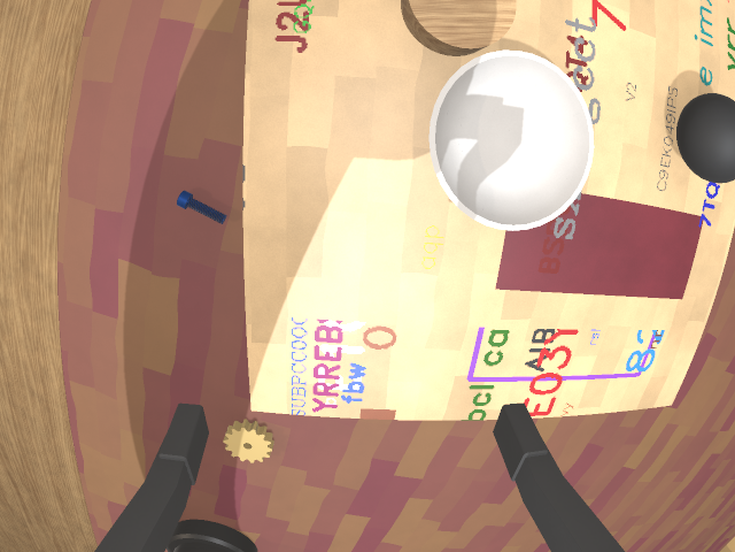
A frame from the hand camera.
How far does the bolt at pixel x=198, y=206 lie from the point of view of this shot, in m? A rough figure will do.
Roughly 0.21 m.
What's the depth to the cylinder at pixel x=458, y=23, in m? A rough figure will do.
Maybe 0.17 m.
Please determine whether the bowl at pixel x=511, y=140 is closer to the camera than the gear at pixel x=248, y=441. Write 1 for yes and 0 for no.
1
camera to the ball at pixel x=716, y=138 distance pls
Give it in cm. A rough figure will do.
Roughly 17 cm from the viewpoint.
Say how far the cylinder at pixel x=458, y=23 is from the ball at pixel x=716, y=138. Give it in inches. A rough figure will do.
Somewhere around 6 in.
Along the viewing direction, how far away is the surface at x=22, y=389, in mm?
Looks like 1013 mm.
